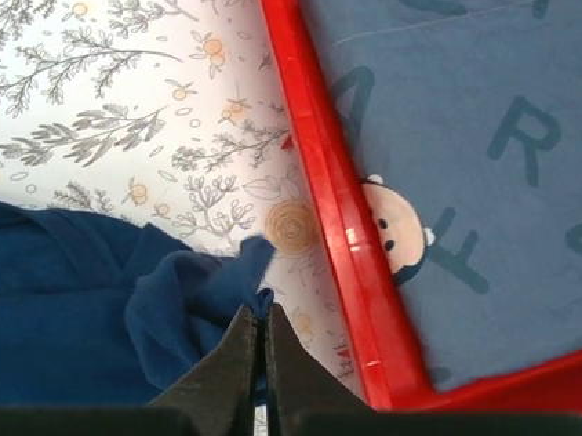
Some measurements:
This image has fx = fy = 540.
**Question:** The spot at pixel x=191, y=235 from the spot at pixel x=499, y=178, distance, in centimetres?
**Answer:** roughly 21 cm

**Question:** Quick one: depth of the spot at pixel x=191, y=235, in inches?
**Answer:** roughly 14 in

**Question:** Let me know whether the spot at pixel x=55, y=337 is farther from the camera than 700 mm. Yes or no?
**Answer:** no

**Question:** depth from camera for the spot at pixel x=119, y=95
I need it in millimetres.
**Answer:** roughly 368 mm

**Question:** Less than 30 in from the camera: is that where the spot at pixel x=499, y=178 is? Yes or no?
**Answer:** yes

